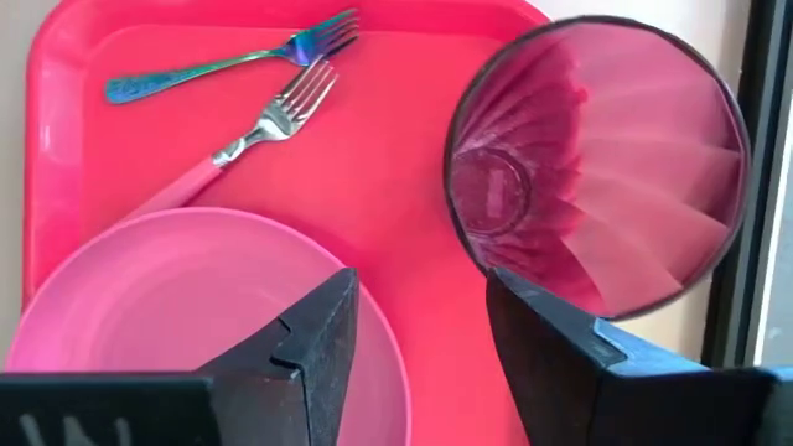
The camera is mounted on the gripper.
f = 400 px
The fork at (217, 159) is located 216 mm from the end effector's fingertips.
